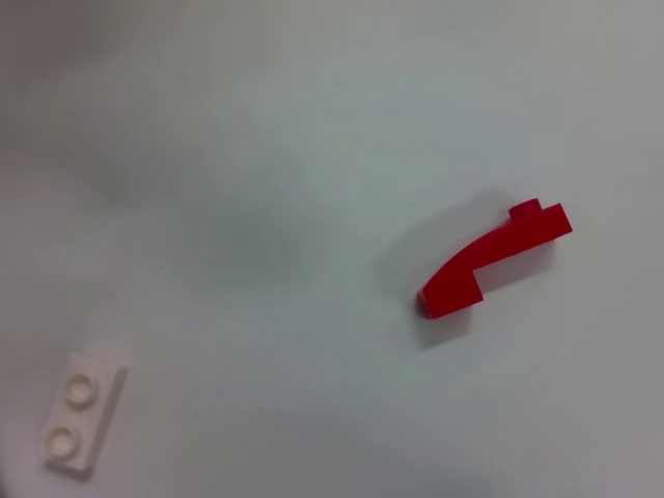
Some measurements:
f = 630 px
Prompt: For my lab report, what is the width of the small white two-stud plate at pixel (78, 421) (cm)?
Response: About 1.7cm.

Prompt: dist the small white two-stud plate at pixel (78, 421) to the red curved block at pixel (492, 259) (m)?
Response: About 0.130m.

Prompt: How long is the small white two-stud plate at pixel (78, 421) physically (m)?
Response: About 0.037m.

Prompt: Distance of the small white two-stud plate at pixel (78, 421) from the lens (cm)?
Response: About 18.7cm.

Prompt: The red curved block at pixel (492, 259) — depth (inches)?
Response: About 7.2in.

